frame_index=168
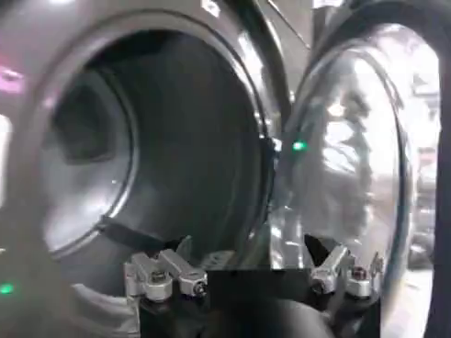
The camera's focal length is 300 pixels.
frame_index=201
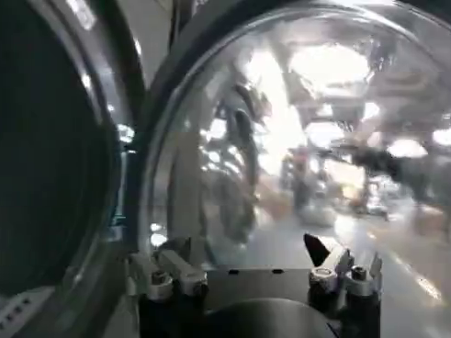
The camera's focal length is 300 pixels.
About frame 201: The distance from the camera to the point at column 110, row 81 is 16.3 inches.
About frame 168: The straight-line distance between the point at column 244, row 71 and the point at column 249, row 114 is 3.4 inches.
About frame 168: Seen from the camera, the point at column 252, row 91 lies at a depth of 22.5 inches.
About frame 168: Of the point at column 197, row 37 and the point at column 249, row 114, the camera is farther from the point at column 249, row 114.
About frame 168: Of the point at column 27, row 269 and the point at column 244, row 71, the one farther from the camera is the point at column 244, row 71.
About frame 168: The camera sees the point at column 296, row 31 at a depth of 24.6 inches.
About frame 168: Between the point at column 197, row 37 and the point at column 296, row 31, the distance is 10.4 inches.
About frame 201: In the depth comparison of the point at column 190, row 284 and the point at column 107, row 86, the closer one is the point at column 190, row 284.
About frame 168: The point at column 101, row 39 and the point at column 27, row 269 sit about 9.4 inches from each other.
